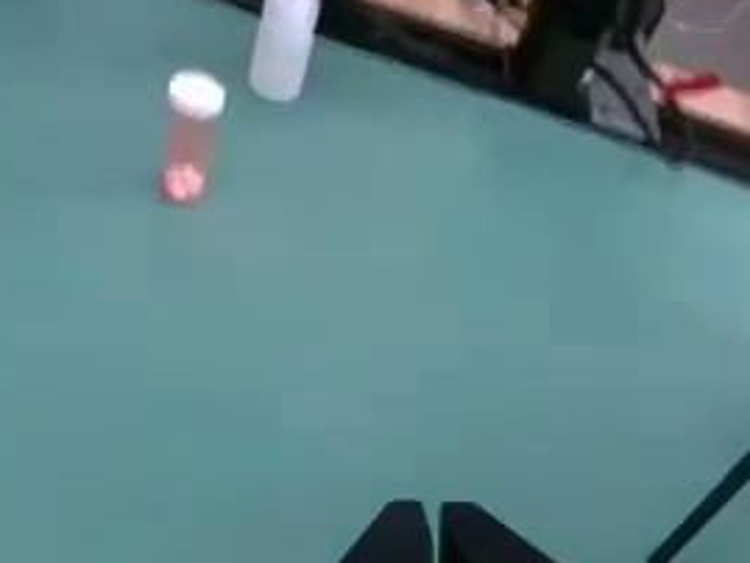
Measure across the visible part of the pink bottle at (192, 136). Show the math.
Physical size ≈ 6.6 cm
Edge pixels: (187, 203), (198, 70)
Size in the image = sqrt((198 - 187)^2 + (203 - 70)^2) = 133 px
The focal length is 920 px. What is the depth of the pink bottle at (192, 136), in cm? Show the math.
Depth = focal length * physical size / size in the image = 920 * 6.6 / 133 = 45.7 cm
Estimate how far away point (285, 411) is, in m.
0.39
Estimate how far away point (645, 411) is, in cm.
45.3
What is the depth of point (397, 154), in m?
0.55
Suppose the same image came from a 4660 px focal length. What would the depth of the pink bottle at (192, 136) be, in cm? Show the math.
Depth = focal length * physical size / size in the image = 4660 * 6.6 / 133 = 231.2 cm
